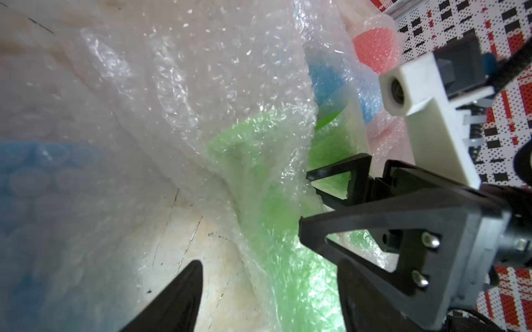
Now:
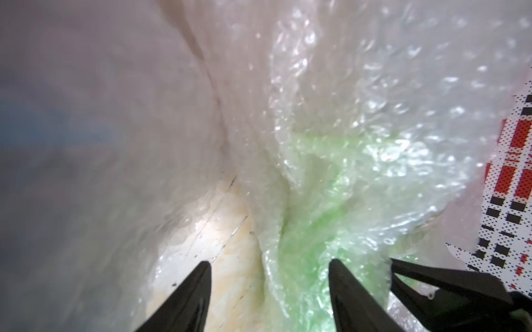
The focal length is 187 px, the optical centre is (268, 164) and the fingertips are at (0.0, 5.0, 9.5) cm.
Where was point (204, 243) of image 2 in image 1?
[166, 252]
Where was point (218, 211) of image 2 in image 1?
[171, 223]
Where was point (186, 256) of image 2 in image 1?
[153, 265]
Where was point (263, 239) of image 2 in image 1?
[228, 233]
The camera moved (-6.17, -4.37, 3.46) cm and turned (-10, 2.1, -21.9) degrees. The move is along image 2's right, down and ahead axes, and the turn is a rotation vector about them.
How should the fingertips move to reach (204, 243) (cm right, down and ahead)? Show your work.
Match in image 1: (166, 252)
Lens distortion: small
Corrected for the turn = (166, 252) rotated by (10, -2.1, 21.9) degrees = (143, 174)
Disparity in y = 174 - 243 = -69 px
Pixels from centre = 174 - 164 = 10 px
Depth = (focal length × move down - pixels from centre × move ahead) / disparity = (187 × (-4.37) - 10 × 3.46) / (-69) = (-817.19 - 34.6) / (-69) = -851.79 / (-69) = 12.3 cm
Right of the camera ≈ -4.3 cm
Down from the camera ≈ 4.9 cm
From the fingertips = (right, down, depth) - fingertips = (-4.3, 4.9, 12.3) - (0.0, 5.0, 9.5) = (-4.3, -0.1, 2.8) cm
Between the fingers? no
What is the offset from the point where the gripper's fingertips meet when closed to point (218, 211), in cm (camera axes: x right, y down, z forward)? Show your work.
Match in image 1: (171, 223)
Lens distortion: small
Corrected for the turn = (171, 223) rotated by (10, -2.1, 21.9) degrees = (155, 149)
Disparity in x = 155 - 218 = -63 px
Pixels from centre = 155 - 268 = -113 px
Depth = (focal length × move right - pixels from centre × move ahead) / disparity = (187 × (-6.17) - (-113) × 3.46) / (-63) = (-1153.79 - (-390.98)) / (-63) = -762.81 / (-63) = 12.1 cm
Right of the camera ≈ -3.2 cm
Down from the camera ≈ 2.8 cm
From the fingertips = (right, down, depth) - fingertips = (-3.2, 2.8, 12.1) - (0.0, 5.0, 9.5) = (-3.2, -2.2, 2.6) cm
Between the fingers? no
